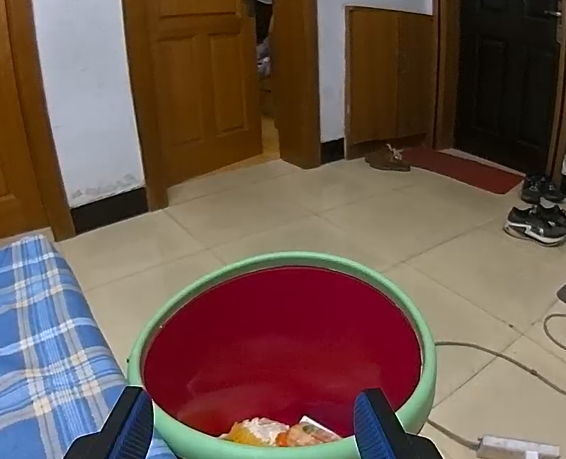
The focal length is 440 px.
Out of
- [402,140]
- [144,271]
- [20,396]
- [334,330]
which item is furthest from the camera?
[402,140]

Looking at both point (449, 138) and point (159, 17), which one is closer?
point (159, 17)

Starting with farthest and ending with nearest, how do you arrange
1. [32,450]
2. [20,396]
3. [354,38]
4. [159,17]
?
[354,38] → [159,17] → [20,396] → [32,450]

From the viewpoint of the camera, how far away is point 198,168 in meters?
2.309

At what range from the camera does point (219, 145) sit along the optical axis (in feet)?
7.785

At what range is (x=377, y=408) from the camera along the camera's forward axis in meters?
0.100

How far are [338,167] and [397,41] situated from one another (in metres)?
0.849

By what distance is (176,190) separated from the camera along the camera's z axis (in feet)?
6.964

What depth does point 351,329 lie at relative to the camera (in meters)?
0.418

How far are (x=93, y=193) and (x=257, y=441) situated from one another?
1553 mm

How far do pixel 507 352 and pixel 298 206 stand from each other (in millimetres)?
1102

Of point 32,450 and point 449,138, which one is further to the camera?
point 449,138

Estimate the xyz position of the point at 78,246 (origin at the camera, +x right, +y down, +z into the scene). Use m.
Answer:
(-0.827, 0.054, 1.646)

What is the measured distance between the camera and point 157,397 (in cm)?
32.7

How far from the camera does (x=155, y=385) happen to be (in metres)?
0.327

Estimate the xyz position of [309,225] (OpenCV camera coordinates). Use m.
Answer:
(0.106, -0.014, 1.730)

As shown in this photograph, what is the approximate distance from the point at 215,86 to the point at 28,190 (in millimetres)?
1094

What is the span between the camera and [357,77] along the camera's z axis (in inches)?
90.96

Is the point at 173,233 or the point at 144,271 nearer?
the point at 144,271

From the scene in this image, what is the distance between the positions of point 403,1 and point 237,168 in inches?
55.96

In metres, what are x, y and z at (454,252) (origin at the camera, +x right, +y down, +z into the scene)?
(0.625, 0.073, 1.510)

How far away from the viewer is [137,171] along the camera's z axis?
71.74 inches

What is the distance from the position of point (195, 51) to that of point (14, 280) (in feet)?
6.398
